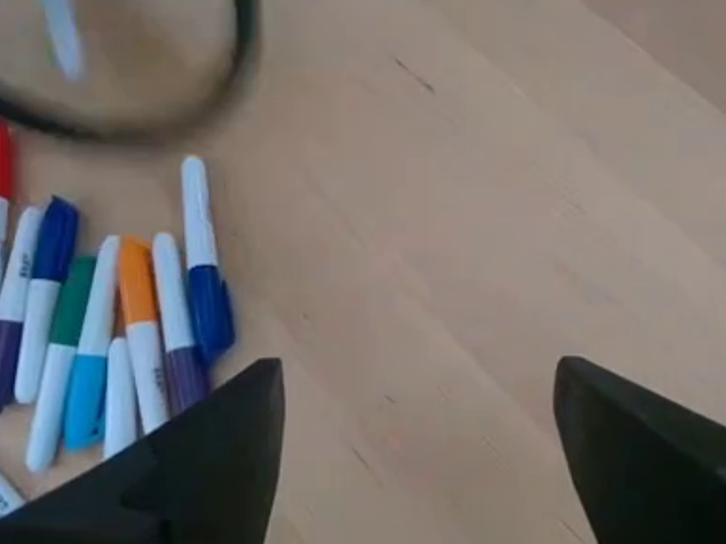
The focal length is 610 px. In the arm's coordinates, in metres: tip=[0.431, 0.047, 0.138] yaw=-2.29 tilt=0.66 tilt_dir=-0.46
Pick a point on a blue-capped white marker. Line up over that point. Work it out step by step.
Blue-capped white marker: at (211, 311)
Spot straight below the gripper: (469, 423)
Gap right in the picture ≈ -0.099 m
Gap up in the picture ≈ 0.043 m
Picture right, in the arm's axes = (cos(yaw), sin(yaw)) = (cos(-2.29), sin(-2.29)) = (-0.659, -0.752)
Picture up, in the arm's axes = (-sin(yaw), cos(yaw)) = (0.752, -0.659)
Move = gap right × picture right + gap up × picture up = -0.099 × (-0.659, -0.752) + 0.043 × (0.752, -0.659) = (0.098, 0.046) m
Goal = tip + move = (0.431, 0.047) + (0.098, 0.046) = (0.529, 0.093) m
Length of the move = √(0.098² + 0.046²) = 0.108 m
Lined up to begin with (within 0.02 m)? 0.108 ≥ 0.02, so no
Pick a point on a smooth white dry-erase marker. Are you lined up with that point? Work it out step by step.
Smooth white dry-erase marker: at (61, 223)
Spot straight below the gripper: (469, 423)
Gap right in the picture ≈ -0.168 m
Gap up in the picture ≈ 0.083 m
Picture right, in the arm's axes = (cos(yaw), sin(yaw)) = (cos(-2.29), sin(-2.29)) = (-0.659, -0.752)
Picture up, in the arm's axes = (-sin(yaw), cos(yaw)) = (0.752, -0.659)
Move = gap right × picture right + gap up × picture up = -0.168 × (-0.659, -0.752) + 0.083 × (0.752, -0.659) = (0.173, 0.072) m
Goal = tip + move = (0.431, 0.047) + (0.173, 0.072) = (0.604, 0.119) m
Length of the move = √(0.173² + 0.072²) = 0.187 m
Lined up (within 0.02 m)? 0.187 ≥ 0.02, so no
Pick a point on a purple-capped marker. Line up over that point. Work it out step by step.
Purple-capped marker: at (10, 305)
Spot straight below the gripper: (469, 423)
Gap right in the picture ≈ -0.186 m
Gap up in the picture ≈ 0.047 m
Picture right, in the arm's axes = (cos(yaw), sin(yaw)) = (cos(-2.29), sin(-2.29)) = (-0.659, -0.752)
Picture up, in the arm's axes = (-sin(yaw), cos(yaw)) = (0.752, -0.659)
Move = gap right × picture right + gap up × picture up = -0.186 × (-0.659, -0.752) + 0.047 × (0.752, -0.659) = (0.158, 0.109) m
Goal = tip + move = (0.431, 0.047) + (0.158, 0.109) = (0.589, 0.156) m
Length of the move = √(0.158² + 0.109²) = 0.192 m
Lined up to begin with (within 0.02 m)? 0.192 ≥ 0.02, so no
